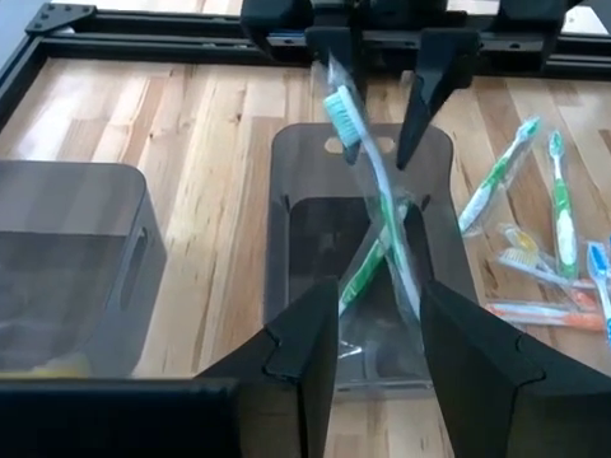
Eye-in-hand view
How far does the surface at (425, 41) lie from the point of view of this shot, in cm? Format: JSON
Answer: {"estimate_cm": 22.5}
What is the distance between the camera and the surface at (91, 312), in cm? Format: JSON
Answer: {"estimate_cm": 32.6}
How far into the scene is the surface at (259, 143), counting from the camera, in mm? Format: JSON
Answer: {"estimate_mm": 432}
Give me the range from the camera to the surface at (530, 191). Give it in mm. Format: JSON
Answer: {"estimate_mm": 386}
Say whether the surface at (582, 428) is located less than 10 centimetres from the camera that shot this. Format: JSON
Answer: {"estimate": true}
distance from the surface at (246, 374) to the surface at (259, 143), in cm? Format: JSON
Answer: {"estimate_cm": 38.9}
